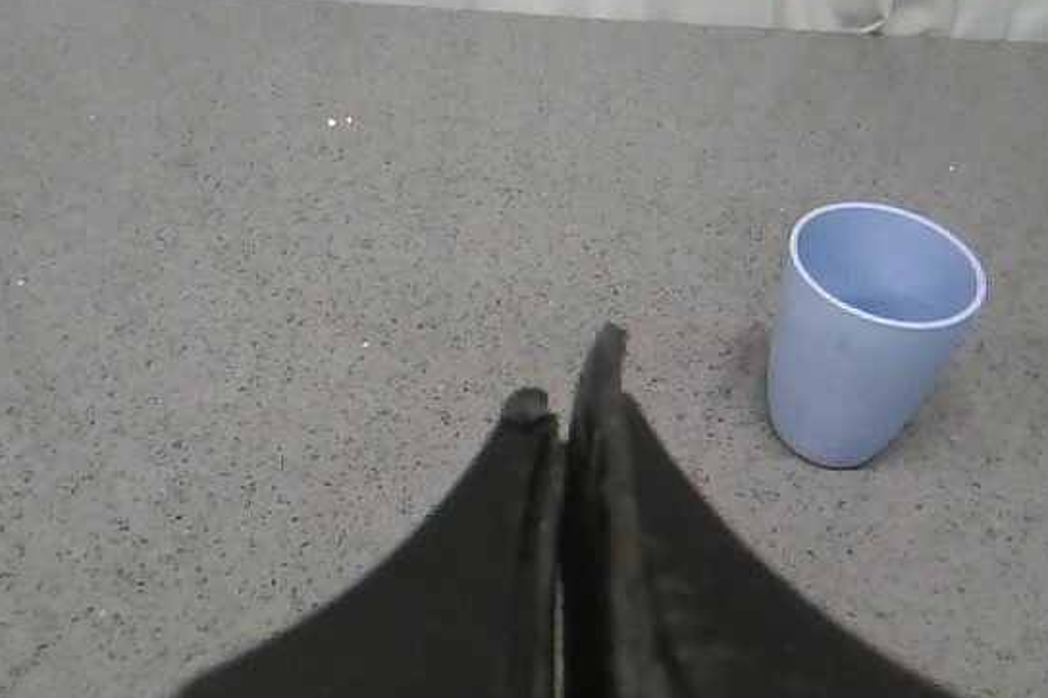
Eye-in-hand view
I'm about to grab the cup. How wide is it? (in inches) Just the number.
2.8
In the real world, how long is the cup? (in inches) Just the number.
4.7
